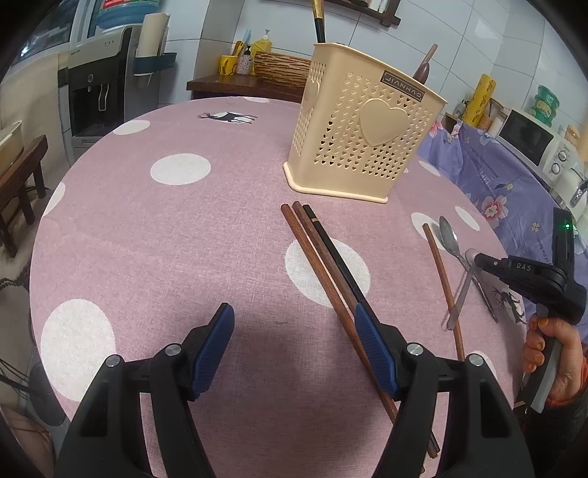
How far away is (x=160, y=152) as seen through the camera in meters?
0.228

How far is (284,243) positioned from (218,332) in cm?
9.9

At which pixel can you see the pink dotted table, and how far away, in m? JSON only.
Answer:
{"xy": [184, 228], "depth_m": 0.162}

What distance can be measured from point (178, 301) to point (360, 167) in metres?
0.209

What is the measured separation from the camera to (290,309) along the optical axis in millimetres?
142

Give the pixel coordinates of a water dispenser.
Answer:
[96,85]

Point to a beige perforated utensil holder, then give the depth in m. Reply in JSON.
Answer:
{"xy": [362, 136], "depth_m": 0.191}

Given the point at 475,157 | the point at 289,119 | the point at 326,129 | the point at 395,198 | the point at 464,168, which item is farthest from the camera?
the point at 464,168

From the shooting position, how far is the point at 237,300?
5.36 inches

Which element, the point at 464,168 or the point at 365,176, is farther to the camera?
the point at 464,168

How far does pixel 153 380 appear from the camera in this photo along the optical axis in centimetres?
5.4

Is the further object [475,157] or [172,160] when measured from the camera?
[475,157]

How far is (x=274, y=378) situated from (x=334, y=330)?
0.051 meters

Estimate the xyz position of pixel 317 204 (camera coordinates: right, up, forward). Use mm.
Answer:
(23, 43, 226)

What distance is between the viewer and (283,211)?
7.93 inches

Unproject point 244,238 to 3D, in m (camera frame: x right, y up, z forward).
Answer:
(-0.039, 0.007, 0.172)

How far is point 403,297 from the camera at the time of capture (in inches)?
6.79

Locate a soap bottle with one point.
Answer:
[262, 44]

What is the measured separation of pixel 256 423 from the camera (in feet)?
0.294

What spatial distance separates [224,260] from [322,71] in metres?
0.176

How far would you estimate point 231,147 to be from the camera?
268 mm

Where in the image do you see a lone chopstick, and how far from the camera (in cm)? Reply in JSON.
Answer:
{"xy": [443, 283], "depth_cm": 19.7}
